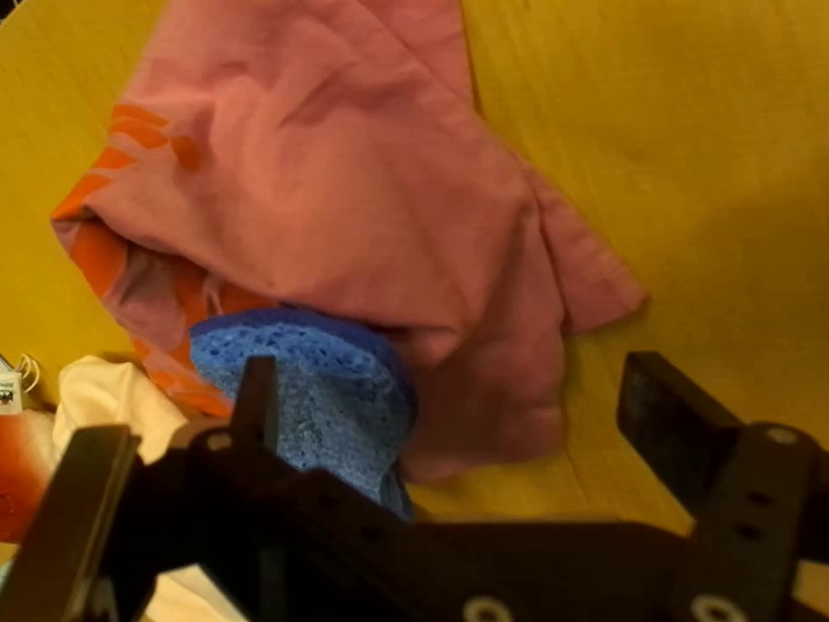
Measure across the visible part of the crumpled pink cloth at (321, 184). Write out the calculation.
Actual size: about 18.7 cm
Edges: (130, 80), (588, 329)
Size in pixels = sqrt((588 - 130)^2 + (329 - 80)^2) = 521 px
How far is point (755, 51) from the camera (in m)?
0.17
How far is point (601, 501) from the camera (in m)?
0.28
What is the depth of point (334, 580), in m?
0.08
